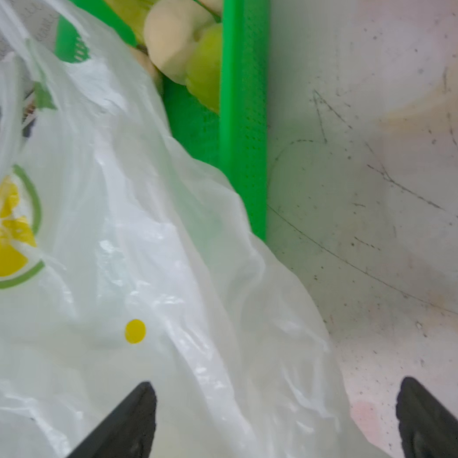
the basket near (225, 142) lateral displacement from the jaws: 3.0 cm to the left.
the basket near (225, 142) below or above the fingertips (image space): Above.
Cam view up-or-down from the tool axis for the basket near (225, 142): Up.
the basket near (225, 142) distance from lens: 17.9 cm.
